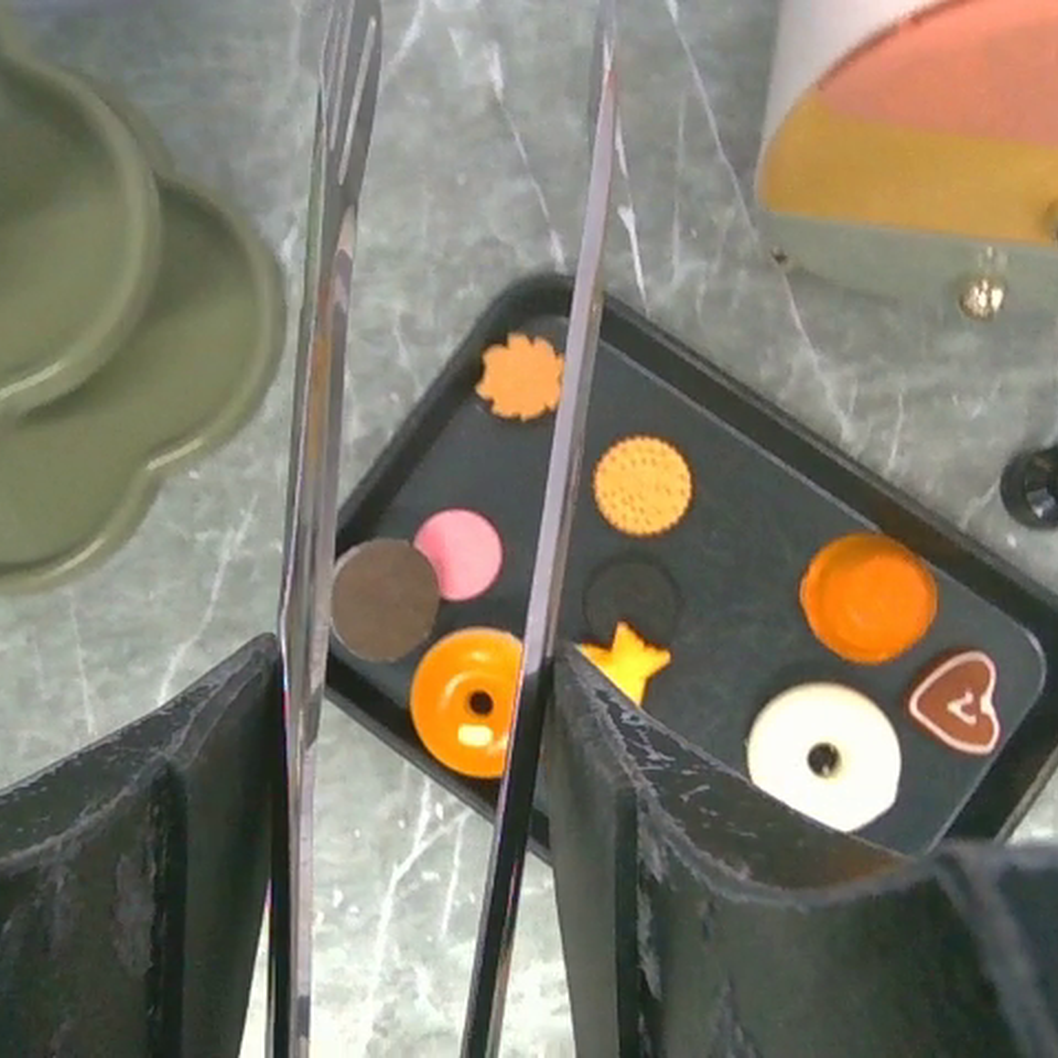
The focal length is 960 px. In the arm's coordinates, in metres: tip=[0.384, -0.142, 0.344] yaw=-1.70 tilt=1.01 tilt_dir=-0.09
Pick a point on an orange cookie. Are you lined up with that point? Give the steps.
Orange cookie: pixel (642, 474)
Going straight down, the gripper lands at: (480, 648)
Offset right in the image ≈ 0.078 m
Offset up in the image ≈ 0.086 m
Image right, in the arm's axes = (cos(yaw), sin(yaw)) = (cos(-1.70), sin(-1.70)) = (-0.129, -0.992)
Image up, in the arm's axes = (-sin(yaw), cos(yaw)) = (0.992, -0.129)
Move = offset right * image right + offset up * image up = 0.078 * (-0.129, -0.992) + 0.086 * (0.992, -0.129) = (0.075, -0.088) m
Goal = tip + move = (0.384, -0.142) + (0.075, -0.088) = (0.459, -0.230) m
Distance to move = sqrt(0.075^2 + (-0.088)^2) = 0.116 m
Lined up (within 0.02 m)? 0.116 >= 0.02, so no
